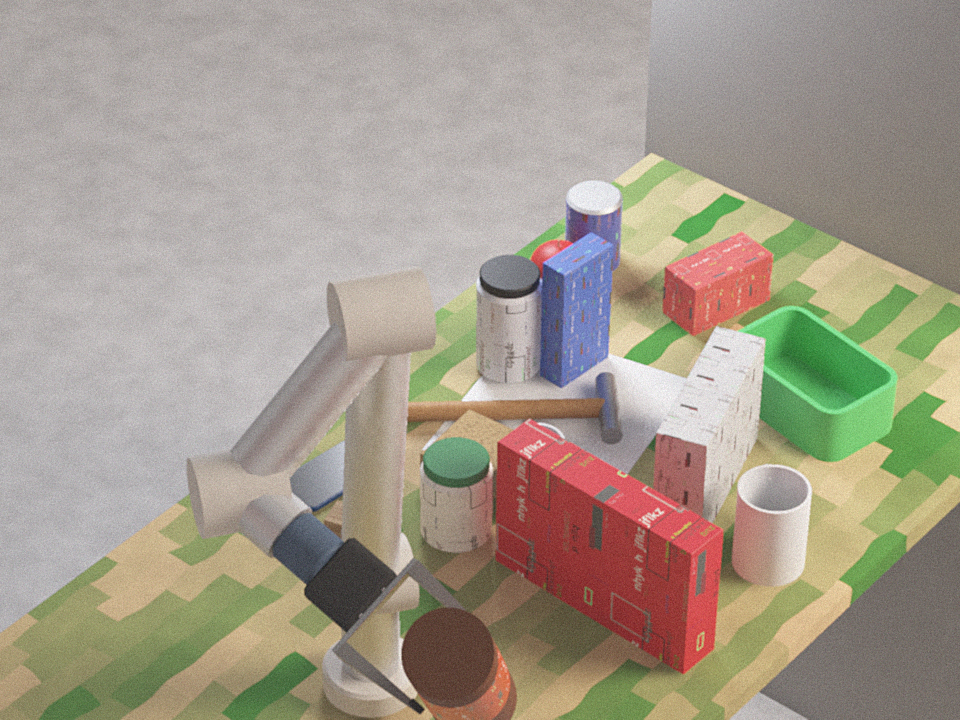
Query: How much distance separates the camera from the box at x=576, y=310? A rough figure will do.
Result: I'd say 383 cm.
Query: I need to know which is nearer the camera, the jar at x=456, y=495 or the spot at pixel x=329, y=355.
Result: The spot at pixel x=329, y=355 is the nearer one.
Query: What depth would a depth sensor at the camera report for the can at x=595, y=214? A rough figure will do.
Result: Maybe 400 cm.
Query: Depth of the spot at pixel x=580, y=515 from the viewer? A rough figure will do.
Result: It's about 348 cm away.
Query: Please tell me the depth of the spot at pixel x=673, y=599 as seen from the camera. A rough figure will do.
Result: Somewhere near 344 cm.
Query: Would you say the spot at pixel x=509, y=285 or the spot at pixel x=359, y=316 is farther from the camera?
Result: Looks like the spot at pixel x=509, y=285.
